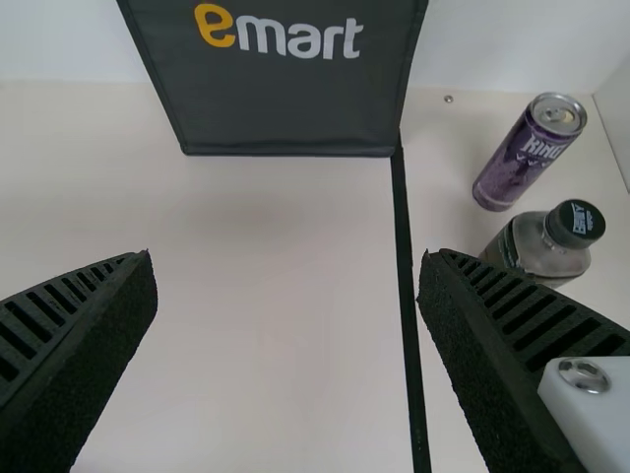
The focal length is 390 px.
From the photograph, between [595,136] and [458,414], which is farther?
[595,136]

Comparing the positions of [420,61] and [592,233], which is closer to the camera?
[592,233]

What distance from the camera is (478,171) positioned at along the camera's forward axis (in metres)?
0.528

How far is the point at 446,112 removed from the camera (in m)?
0.572

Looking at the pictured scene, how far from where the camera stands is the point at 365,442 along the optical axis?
1.266ft

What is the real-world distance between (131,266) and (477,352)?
87 millimetres

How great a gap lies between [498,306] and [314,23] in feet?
1.055

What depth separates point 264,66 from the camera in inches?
15.13

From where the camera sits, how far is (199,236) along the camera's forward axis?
481 millimetres

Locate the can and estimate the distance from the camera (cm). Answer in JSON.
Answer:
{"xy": [527, 153], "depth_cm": 40.0}

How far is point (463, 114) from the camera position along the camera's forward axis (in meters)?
0.570

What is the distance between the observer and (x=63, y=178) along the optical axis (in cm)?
51.4

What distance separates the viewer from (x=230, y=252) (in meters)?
0.472

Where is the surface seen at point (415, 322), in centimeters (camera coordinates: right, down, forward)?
(11.3, 9.8, 43.8)

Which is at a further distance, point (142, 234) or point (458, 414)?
point (142, 234)

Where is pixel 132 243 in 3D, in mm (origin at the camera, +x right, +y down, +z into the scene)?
(-226, 10, 475)

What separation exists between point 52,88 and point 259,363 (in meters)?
0.525

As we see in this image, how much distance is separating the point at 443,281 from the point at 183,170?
48.4cm
